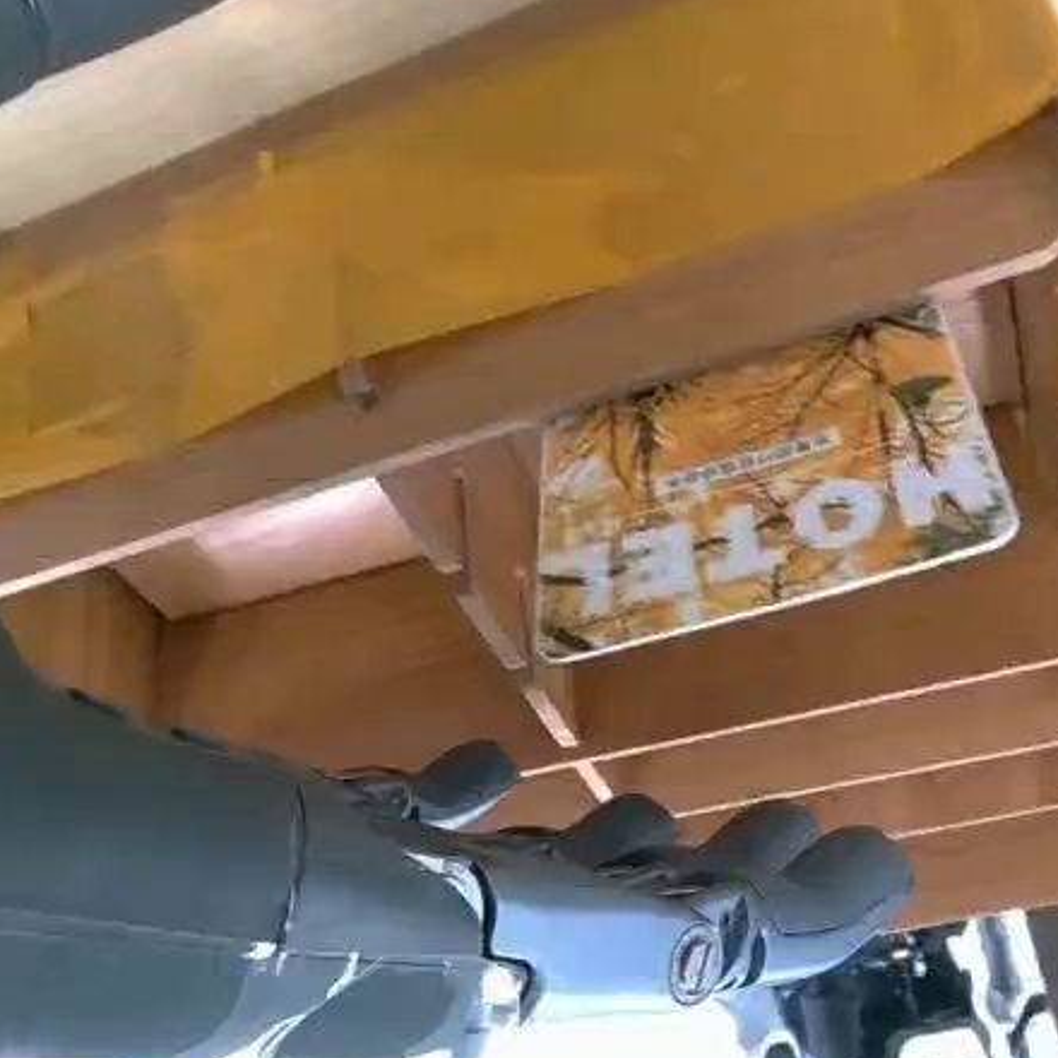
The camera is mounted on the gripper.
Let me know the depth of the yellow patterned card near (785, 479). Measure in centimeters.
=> 12.3 cm
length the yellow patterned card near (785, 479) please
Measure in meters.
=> 0.054 m
